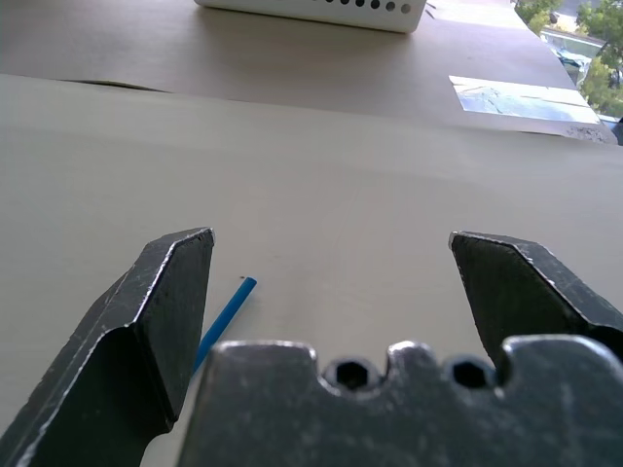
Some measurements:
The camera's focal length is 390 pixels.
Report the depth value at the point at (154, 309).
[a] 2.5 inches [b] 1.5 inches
[a]

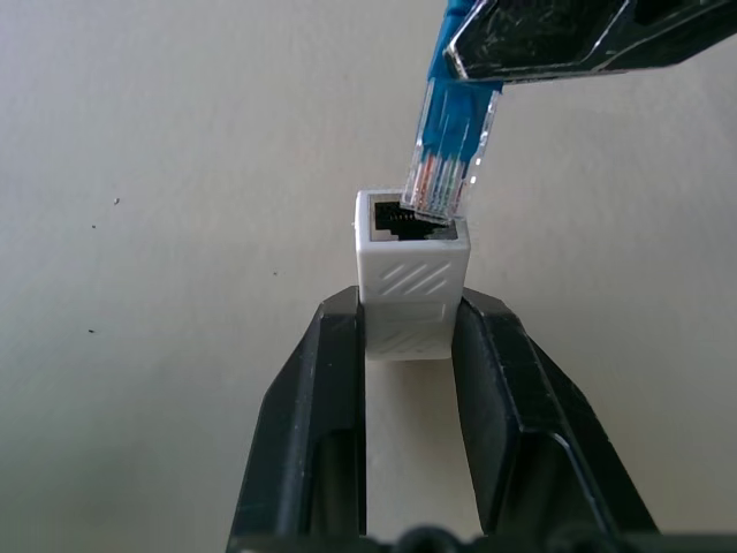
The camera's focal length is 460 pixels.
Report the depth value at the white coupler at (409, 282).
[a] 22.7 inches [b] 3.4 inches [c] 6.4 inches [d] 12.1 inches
[b]

